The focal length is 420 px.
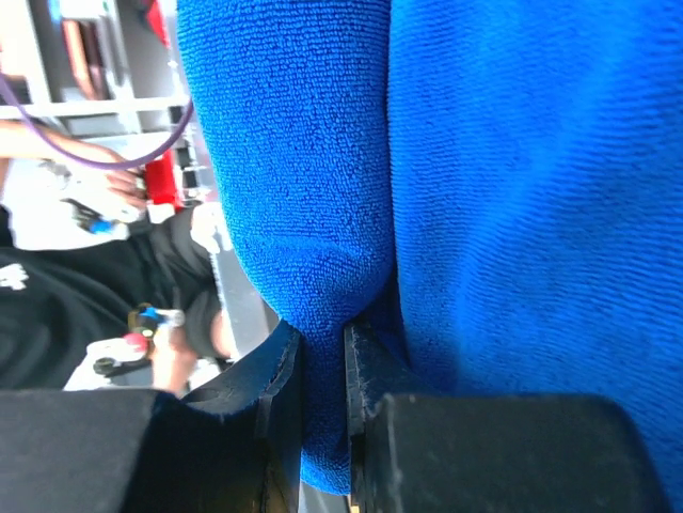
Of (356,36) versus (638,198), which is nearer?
(638,198)

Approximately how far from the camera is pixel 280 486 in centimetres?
7.4

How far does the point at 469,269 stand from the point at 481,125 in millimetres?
33

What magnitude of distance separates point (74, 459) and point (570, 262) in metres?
0.085

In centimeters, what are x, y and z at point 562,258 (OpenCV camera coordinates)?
(4.4, 0.0, 8.4)

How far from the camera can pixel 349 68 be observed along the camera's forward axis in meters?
0.100

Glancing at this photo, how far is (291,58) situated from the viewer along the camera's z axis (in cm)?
9.8

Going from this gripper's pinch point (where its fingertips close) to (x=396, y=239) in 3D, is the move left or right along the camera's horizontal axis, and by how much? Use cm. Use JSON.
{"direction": "right", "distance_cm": 2.0}

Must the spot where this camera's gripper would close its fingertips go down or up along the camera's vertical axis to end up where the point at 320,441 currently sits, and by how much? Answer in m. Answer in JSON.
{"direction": "down", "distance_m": 0.036}

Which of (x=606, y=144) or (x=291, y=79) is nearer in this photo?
(x=606, y=144)

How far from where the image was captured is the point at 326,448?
0.128 metres

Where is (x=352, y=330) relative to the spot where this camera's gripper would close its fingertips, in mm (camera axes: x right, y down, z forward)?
(8, 0, -36)

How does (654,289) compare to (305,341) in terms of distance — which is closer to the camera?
(654,289)

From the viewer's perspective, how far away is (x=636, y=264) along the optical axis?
75mm

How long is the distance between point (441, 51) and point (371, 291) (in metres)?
0.064

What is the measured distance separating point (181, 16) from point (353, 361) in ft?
0.297

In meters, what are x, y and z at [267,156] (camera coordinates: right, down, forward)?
(-0.020, -0.026, 0.108)

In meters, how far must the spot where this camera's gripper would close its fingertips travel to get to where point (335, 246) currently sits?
0.041

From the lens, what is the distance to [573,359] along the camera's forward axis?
88 millimetres

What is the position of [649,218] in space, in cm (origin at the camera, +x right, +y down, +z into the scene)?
(5.2, -0.7, 7.1)

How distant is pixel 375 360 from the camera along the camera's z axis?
0.092m

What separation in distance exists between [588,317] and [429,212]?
0.043m

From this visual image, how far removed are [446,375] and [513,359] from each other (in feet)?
0.068

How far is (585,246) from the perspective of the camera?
0.081 meters

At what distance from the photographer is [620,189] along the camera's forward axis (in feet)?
0.238
